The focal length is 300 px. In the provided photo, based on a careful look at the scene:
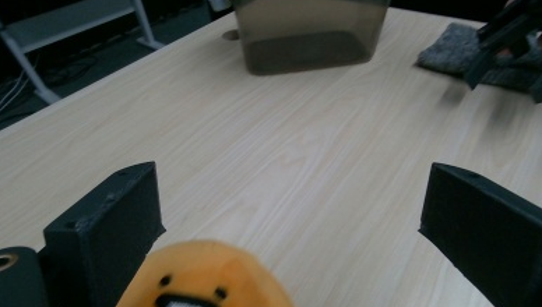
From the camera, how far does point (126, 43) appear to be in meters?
2.141

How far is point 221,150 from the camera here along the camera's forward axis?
349 mm

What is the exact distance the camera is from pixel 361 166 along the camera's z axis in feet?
1.048

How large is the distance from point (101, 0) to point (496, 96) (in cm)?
214.7

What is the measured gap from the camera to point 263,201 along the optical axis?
296 millimetres

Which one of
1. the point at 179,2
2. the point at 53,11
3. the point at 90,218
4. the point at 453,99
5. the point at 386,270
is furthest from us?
the point at 179,2

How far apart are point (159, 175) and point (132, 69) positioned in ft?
0.856

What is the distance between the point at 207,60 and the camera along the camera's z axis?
19.78 inches

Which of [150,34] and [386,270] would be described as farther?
[150,34]

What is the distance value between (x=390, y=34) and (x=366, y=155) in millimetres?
304

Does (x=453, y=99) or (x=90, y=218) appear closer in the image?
(x=90, y=218)

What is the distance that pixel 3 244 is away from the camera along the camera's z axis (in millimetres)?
277

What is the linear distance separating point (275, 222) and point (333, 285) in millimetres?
73

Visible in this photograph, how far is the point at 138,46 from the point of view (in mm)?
2091

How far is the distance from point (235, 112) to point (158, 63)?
0.667 feet

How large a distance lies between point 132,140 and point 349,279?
0.294 metres

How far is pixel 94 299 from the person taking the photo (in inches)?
2.44

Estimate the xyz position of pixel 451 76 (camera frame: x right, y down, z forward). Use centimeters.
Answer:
(25.3, -10.9, 42.8)

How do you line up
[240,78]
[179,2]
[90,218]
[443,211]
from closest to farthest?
[90,218], [443,211], [240,78], [179,2]

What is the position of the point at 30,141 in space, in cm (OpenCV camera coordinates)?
(-31.2, -1.5, 38.2)

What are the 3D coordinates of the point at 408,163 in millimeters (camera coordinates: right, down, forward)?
(143, 11, 319)

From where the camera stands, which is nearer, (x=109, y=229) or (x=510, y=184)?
(x=109, y=229)

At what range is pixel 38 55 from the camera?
187.8cm
